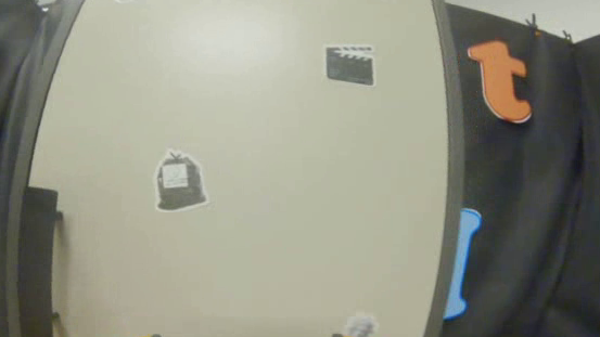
Query: Camera-to-spot at [186, 18] range? [m] Digits only.
Result: 0.245
Query: Say the depth of the dark handle at [38, 264]. [m] Digits only.
Result: 0.181
Query: Please tell me the depth of the spot at [132, 141] as seen from the camera. [m] Digits only.
Result: 0.221
